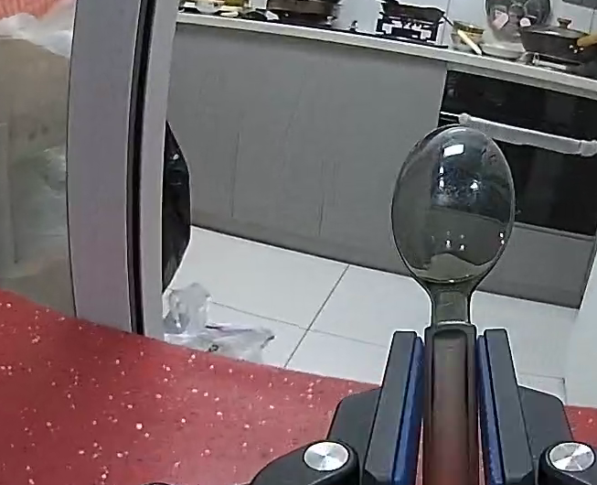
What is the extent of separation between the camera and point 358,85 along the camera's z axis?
5.822ft

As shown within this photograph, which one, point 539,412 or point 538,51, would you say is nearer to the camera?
point 539,412

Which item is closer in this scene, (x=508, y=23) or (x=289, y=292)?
(x=289, y=292)

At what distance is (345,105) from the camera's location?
5.952ft

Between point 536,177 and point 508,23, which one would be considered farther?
point 508,23

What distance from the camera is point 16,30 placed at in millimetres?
558

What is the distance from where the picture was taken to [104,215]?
47.0cm

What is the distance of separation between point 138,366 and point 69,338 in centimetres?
7.8

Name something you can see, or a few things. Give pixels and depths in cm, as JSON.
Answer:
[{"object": "metal spoon", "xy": [452, 207], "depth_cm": 13.4}, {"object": "red speckled table", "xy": [34, 446], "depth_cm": 34.7}]

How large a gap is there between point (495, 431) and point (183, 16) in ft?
6.753

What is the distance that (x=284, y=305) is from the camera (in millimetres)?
1703

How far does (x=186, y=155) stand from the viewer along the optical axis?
208.1 centimetres

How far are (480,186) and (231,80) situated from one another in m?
1.895

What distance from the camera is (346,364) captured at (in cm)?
144.8

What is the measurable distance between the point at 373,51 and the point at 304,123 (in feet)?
1.103

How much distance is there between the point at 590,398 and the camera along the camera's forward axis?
1.039m

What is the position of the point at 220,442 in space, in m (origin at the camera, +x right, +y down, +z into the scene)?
(-0.060, 0.139, 0.382)

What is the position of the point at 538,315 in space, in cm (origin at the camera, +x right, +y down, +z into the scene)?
(77.9, 25.0, 172.6)
